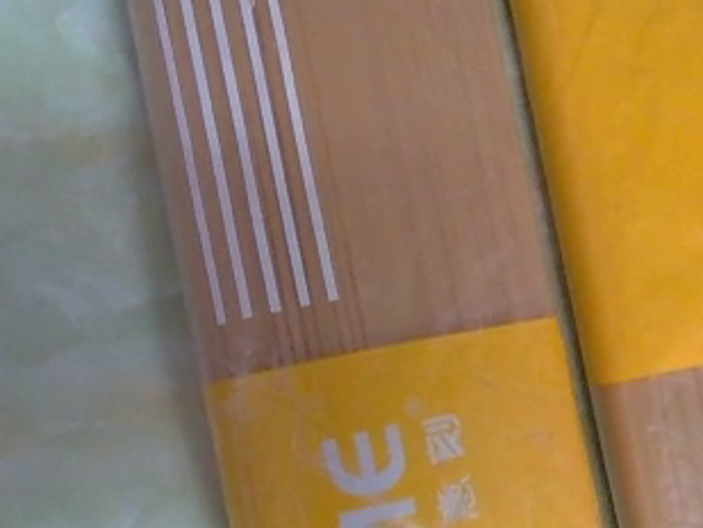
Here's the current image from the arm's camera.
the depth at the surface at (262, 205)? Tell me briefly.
17.9 cm, roughly.

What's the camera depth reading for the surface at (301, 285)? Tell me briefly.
Looks like 17.7 cm.

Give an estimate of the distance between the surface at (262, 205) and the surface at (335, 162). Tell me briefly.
The distance is about 1.8 cm.

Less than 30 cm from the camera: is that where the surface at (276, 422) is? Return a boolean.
true

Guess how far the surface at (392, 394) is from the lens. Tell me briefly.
Depth: 17.6 cm.

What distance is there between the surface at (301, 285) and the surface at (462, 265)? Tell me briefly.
Around 3.7 cm, point to point.

